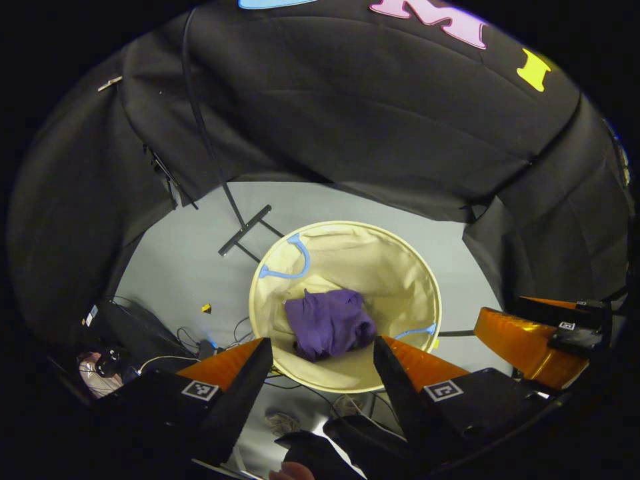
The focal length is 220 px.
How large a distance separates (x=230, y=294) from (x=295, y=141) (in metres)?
0.653

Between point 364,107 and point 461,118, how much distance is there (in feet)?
0.864

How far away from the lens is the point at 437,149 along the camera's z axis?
0.502m

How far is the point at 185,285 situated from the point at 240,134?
671mm

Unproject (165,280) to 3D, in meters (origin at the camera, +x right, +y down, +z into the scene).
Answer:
(-0.635, 0.187, 0.694)

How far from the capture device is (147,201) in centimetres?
78.1

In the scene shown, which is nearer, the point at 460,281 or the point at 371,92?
the point at 371,92

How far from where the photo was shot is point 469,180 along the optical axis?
0.560 metres

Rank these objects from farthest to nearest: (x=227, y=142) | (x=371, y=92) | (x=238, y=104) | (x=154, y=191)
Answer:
(x=154, y=191)
(x=227, y=142)
(x=238, y=104)
(x=371, y=92)

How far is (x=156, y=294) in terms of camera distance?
66.0 centimetres

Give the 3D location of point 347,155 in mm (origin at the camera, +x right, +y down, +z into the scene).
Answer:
(85, -310, 631)

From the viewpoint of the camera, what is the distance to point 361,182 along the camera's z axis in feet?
2.415

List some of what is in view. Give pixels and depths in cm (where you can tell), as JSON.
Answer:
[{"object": "pale grey floor", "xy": [191, 267], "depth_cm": 73.7}, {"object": "crumpled purple garment", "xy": [330, 322]}, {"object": "round cream laundry hamper", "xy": [384, 267]}]

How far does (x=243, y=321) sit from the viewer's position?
68.3 centimetres

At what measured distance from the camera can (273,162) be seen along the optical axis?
73.1cm

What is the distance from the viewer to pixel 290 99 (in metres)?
0.482

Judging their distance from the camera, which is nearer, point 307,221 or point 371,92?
point 371,92

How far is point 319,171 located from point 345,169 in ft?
0.316
